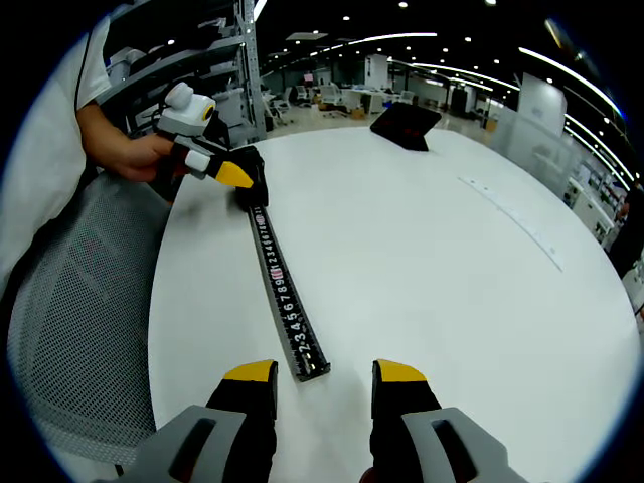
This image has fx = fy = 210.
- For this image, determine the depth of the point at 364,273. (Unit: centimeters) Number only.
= 21.1
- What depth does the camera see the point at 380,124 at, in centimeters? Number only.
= 57.6
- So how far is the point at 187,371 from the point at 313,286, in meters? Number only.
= 0.146
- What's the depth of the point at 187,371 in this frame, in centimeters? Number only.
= 13.8
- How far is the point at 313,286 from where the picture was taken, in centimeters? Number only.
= 20.2
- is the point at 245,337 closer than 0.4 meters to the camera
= yes
